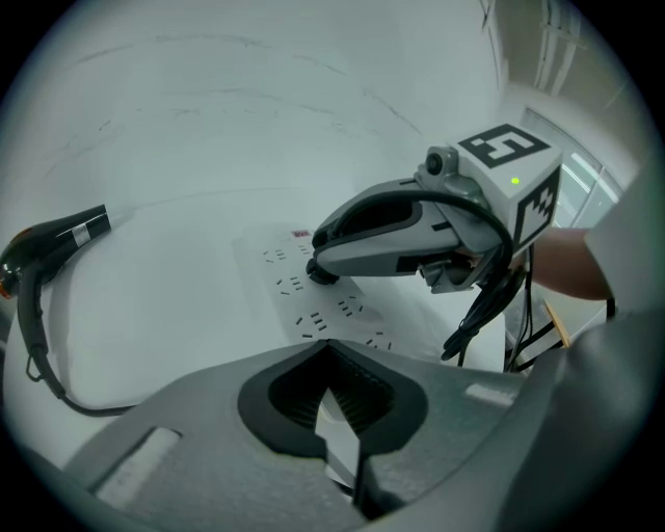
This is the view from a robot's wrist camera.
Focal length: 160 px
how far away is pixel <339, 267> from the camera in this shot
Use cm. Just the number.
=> 11.7
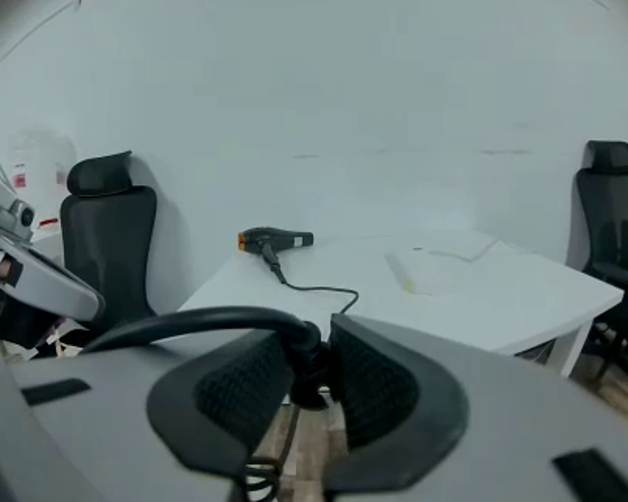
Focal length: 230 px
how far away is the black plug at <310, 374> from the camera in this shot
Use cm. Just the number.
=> 11.3
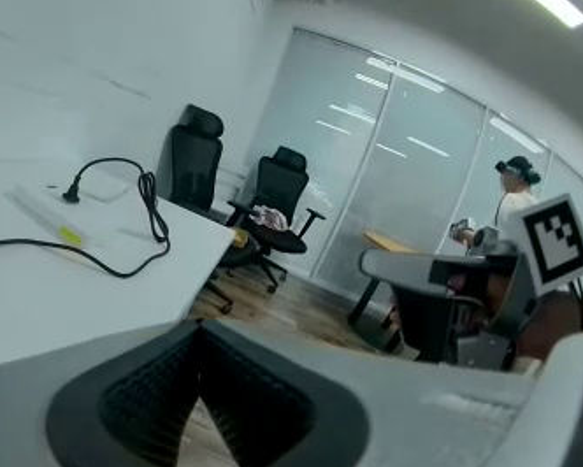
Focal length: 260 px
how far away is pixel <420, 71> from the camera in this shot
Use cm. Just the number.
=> 241.7
